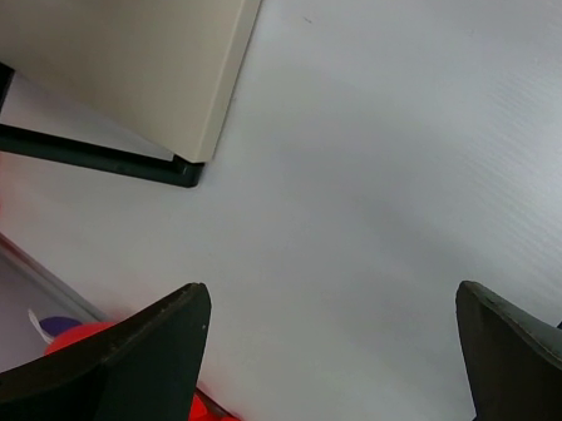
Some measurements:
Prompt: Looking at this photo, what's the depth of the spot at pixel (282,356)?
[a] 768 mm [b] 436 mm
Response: b

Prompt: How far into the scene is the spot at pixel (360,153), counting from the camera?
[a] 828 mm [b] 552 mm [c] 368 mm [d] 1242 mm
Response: c

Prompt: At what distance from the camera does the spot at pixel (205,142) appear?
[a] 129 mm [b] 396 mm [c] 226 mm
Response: b

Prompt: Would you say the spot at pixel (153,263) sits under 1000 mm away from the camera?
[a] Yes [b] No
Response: a

